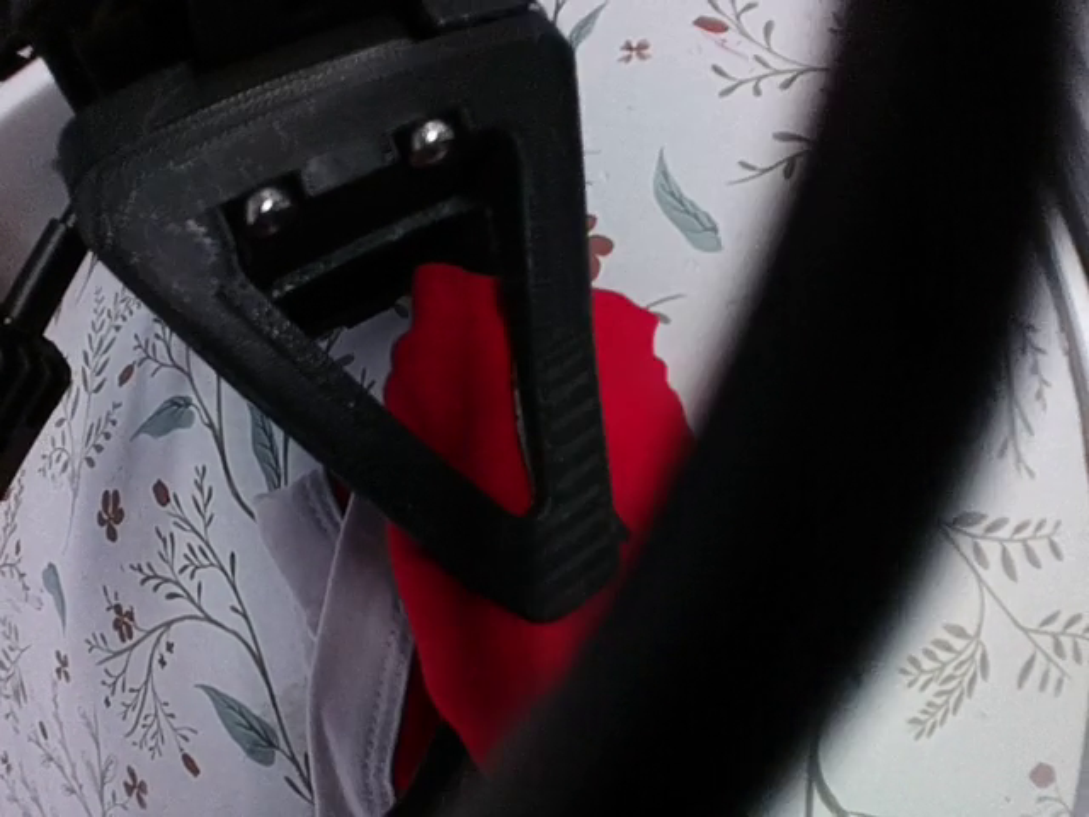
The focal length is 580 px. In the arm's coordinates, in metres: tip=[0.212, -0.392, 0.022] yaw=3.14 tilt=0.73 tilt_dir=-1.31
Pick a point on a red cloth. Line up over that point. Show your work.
Red cloth: at (489, 662)
Going straight down, the gripper lands at: (542, 694)
Error right in the image ≈ -0.002 m
Error up in the image ≈ 0.010 m
Image right, in the arm's axes = (cos(yaw), sin(yaw)) = (cos(3.14), sin(3.14)) = (-1.000, 0.002)
Image up, in the arm's axes = (-sin(yaw), cos(yaw)) = (-0.002, -1.000)
Move = error right · image right + error up · image up = -0.002 · (-1.000, 0.002) + 0.010 · (-0.002, -1.000) = (0.002, -0.010) m
Target = tip + move = (0.212, -0.392) + (0.002, -0.010) = (0.214, -0.402) m
Length of the move = √(0.002² + (-0.010)²) = 0.010 m
Lined up before the move (within 0.02 m)? 0.010 < 0.02, so yes
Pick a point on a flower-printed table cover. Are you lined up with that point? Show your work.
Flower-printed table cover: at (153, 634)
Going straight down, the gripper lands at: (542, 694)
Error right in the image ≈ -0.125 m
Error up in the image ≈ -0.006 m, after correcting for the viewing angle (in raw pixels, the point is above the landing spot)
Image right, in the arm's axes = (cos(yaw), sin(yaw)) = (cos(3.14), sin(3.14)) = (-1.000, 0.002)
Image up, in the arm's axes = (-sin(yaw), cos(yaw)) = (-0.002, -1.000)
Move = error right · image right + error up · image up = -0.125 · (-1.000, 0.002) + (-0.006) · (-0.002, -1.000) = (0.125, 0.006) m
Target = tip + move = (0.212, -0.392) + (0.125, 0.006) = (0.337, -0.386) m
Length of the move = √(0.125² + 0.006²) = 0.125 m
Lined up (within 0.02 m)? 0.125 ≥ 0.02, so no
